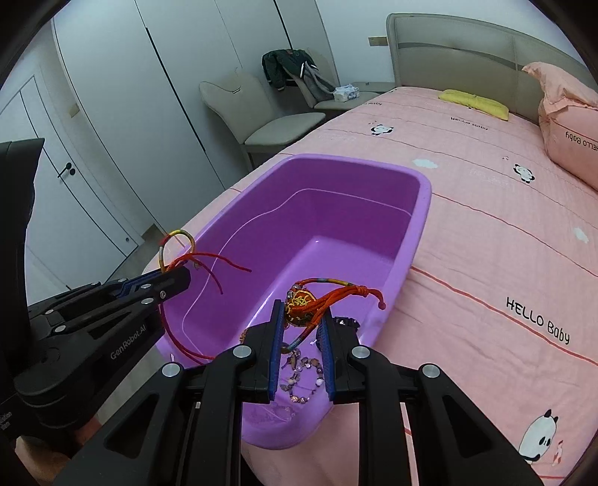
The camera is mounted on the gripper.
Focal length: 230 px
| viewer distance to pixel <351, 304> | 376 mm |
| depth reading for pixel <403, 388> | 61 mm |
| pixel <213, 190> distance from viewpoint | 1448 mm |
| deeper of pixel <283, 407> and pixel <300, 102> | pixel <300, 102> |
